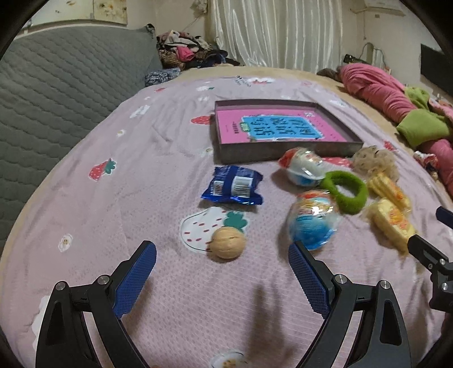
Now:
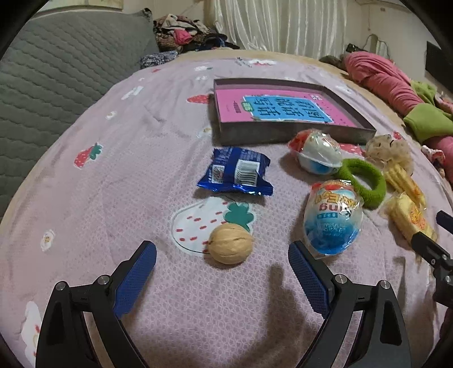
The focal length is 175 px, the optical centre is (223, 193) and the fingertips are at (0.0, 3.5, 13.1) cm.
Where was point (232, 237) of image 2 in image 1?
[228, 236]
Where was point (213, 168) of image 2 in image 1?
[214, 183]
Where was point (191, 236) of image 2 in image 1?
[196, 237]
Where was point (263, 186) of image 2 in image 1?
[255, 197]
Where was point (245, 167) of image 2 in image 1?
[240, 182]
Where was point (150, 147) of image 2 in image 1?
[159, 164]
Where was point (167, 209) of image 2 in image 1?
[177, 216]
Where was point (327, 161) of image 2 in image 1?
[309, 175]
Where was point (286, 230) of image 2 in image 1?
[274, 232]
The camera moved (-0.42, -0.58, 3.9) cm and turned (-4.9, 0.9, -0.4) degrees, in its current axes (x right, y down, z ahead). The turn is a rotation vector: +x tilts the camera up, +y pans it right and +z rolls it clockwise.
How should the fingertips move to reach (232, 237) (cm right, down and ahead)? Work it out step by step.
Same point in image 1: (228, 236)
Lens distortion: small
Corrected for the turn = (228, 236) rotated by (4.9, -0.9, 0.4) degrees = (225, 220)
Disparity in y = 220 − 237 = -17 px
Pixels from centre = 220 − 193 = 27 px
Depth = (focal length × move down − pixels from centre × move ahead) / disparity = (175 × (-0.58) − 27 × 3.9) / (-17) = (-101.5 − 105.3) / (-17) = -206.8 / (-17) = 12.2 cm
Right of the camera = (x − centre x) × depth / focal length = (232 − 223) × 12.2 / 175 = 0.6 cm
Down from the camera = (y − centre y) × depth / focal length = (237 − 193) × 12.2 / 175 = 3.1 cm
From the fingertips = (right, down, depth) − fingertips = (0.6, 3.1, 12.2) − (0.0, 3.5, 13.1) = (0.6, -0.4, -0.9) cm
Between the fingers? yes
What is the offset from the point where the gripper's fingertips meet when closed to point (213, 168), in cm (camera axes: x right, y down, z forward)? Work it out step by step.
Same point in image 1: (214, 183)
Lens distortion: small
Corrected for the turn = (214, 183) rotated by (4.9, -0.9, 0.4) degrees = (211, 168)
Disparity in x = 211 − 213 = -2 px, too small to triangulate
Depth ≈ 16.9 cm
Right of the camera = (x − centre x) × depth / focal length = (213 − 223) × 16.9 / 175 = -1.0 cm
Down from the camera = (y − centre y) × depth / focal length = (168 − 193) × 16.9 / 175 = -2.4 cm
From the fingertips = (right, down, depth) − fingertips = (-1.0, -2.4, 16.9) − (0.0, 3.5, 13.1) = (-1.0, -5.9, 3.8) cm
Between the fingers? no
